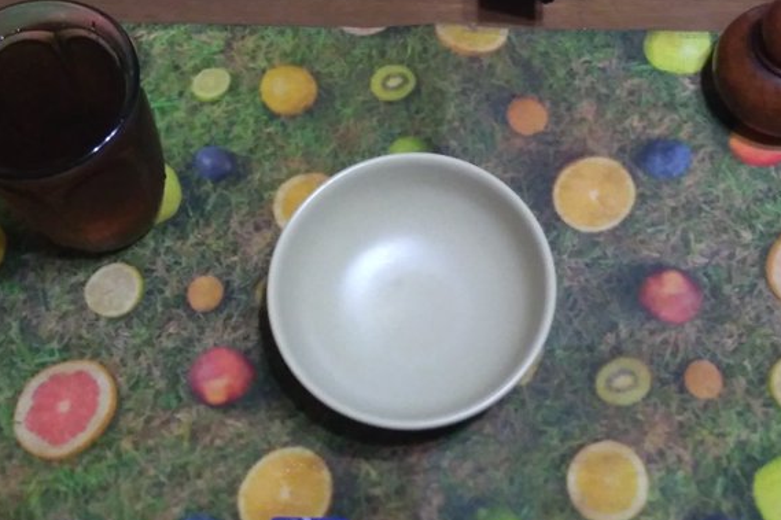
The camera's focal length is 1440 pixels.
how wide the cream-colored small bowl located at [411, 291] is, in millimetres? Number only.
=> 129
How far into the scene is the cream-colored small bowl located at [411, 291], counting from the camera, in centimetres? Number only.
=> 65.3
